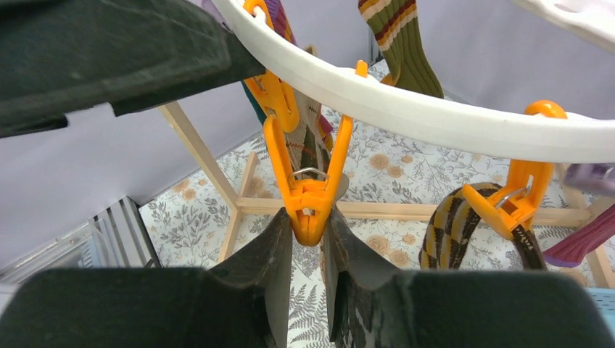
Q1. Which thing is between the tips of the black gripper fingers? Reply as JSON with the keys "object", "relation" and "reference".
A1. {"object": "orange clip", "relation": "between", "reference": "black gripper finger tips"}

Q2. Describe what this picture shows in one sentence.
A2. A black gripper reaches up to an orange clip on a curved white hanger, with patterned socks hanging nearby and a wooden frame and floral fabric behind.

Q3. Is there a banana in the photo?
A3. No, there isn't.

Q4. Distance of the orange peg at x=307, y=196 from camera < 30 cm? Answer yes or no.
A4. yes

